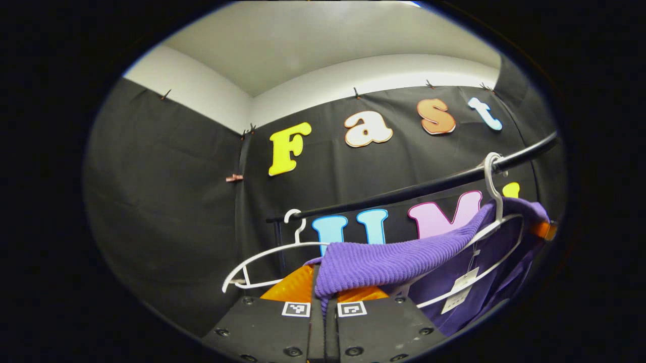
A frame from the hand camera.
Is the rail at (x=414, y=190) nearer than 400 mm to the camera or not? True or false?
true
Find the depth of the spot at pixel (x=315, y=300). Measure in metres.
0.075 m
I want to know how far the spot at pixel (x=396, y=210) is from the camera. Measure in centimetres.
57.8 cm
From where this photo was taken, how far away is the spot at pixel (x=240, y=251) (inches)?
31.4 in
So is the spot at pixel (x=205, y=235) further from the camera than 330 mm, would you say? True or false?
true
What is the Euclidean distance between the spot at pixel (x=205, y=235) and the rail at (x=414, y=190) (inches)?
36.9 in
